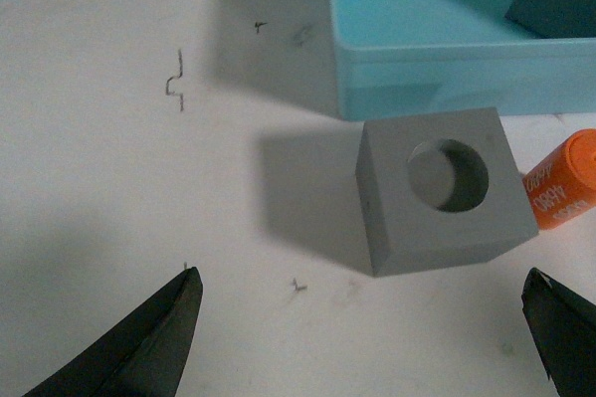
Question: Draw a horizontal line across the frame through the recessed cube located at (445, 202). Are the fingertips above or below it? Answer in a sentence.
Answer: In the frame, the fingertips are below the recessed cube located at (445, 202).

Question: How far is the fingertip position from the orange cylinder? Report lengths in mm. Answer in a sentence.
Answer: From the end effector fingertips to the orange cylinder it is 222 mm.

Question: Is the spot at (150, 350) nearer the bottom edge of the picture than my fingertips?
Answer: Yes.

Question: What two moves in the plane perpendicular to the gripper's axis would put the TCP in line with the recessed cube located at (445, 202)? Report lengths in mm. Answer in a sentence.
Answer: In the tool frame, pointing the fingers straight at the recessed cube located at (445, 202) calls for a shift of 72 mm right and 64 mm down.

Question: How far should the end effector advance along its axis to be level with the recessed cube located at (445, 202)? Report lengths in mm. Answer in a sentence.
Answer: The approach depth from the fingertips to the recessed cube located at (445, 202) is about 136 mm.

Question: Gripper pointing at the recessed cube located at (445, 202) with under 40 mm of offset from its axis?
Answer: No.

